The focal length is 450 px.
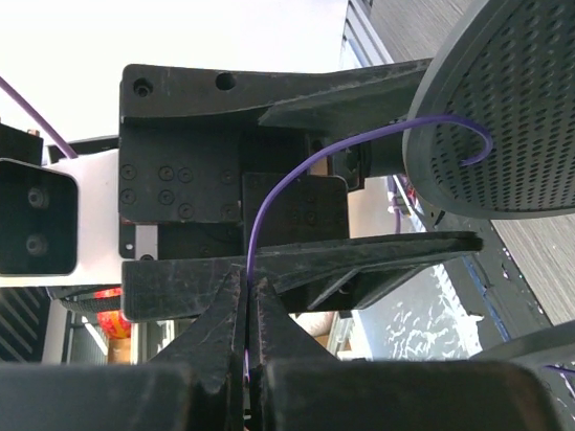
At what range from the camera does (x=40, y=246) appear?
168 millimetres

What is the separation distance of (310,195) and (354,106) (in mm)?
57

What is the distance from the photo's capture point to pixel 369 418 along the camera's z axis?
32mm

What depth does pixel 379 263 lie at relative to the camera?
0.473ft

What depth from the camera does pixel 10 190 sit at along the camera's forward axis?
6.18 inches

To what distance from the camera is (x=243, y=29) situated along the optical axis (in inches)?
28.98

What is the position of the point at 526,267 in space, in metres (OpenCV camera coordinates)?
(0.199, 0.044, 0.389)

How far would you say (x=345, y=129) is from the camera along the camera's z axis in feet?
0.59

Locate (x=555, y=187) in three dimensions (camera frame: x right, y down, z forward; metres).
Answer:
(0.099, -0.010, 0.174)

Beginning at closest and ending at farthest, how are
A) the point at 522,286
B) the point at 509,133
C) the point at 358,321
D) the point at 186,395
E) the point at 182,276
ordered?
the point at 186,395 < the point at 509,133 < the point at 182,276 < the point at 522,286 < the point at 358,321

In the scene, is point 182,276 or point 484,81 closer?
point 484,81

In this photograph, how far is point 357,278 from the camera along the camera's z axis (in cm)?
18.7

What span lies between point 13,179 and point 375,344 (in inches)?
28.73

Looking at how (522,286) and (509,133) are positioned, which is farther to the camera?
(522,286)

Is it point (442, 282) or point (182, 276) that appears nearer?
point (182, 276)

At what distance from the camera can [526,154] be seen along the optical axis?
148 mm

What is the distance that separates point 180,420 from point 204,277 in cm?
13.2

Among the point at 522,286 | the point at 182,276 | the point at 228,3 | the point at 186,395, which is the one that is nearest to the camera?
the point at 186,395

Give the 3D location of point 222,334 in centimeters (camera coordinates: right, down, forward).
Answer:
(-1.3, 2.4, 8.9)

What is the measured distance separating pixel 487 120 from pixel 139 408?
0.12 meters

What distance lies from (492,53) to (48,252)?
0.534 ft

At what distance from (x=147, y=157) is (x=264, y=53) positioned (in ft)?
2.14

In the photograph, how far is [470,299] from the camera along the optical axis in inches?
18.68
